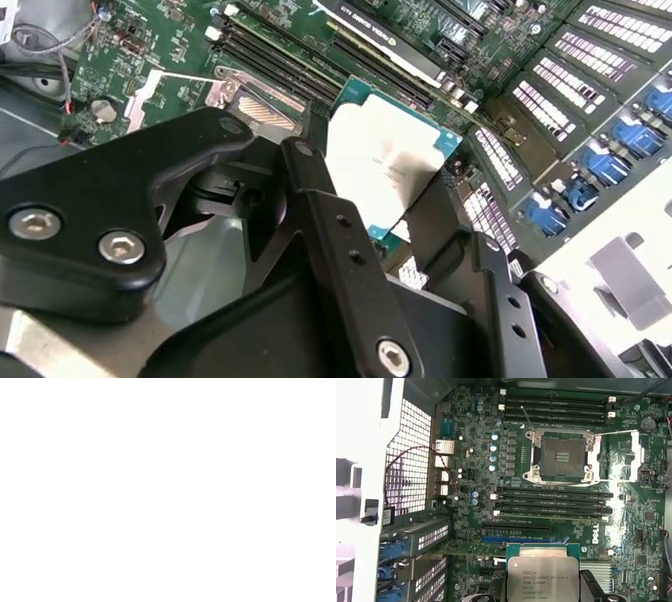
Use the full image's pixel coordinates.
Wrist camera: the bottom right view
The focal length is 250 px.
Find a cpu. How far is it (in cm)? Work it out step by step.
Position in the image: (542, 589)
Endpoints: (507, 583), (579, 583)
Apparent span = 579 − 507 = 72 px
Real span ≈ 4.2 cm
Depth = focal length × real span / apparent span = 250 × 4.2 / 72 = 14.6 cm
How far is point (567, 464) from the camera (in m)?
0.33
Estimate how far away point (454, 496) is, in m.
0.33
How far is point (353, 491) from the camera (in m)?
0.34
